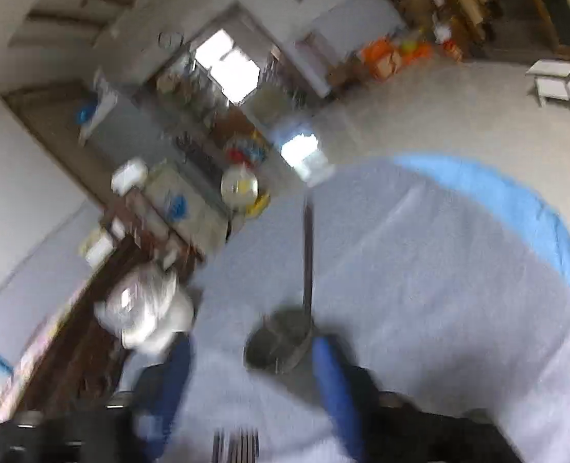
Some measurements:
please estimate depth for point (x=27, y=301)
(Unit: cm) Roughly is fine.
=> 129 cm.
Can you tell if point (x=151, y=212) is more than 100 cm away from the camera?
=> yes
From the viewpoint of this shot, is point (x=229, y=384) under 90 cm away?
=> yes
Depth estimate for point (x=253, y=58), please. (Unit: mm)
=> 3960 mm from the camera.
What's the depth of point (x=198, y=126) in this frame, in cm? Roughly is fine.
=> Approximately 385 cm.
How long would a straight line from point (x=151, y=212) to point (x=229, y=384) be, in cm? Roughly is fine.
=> Around 141 cm.
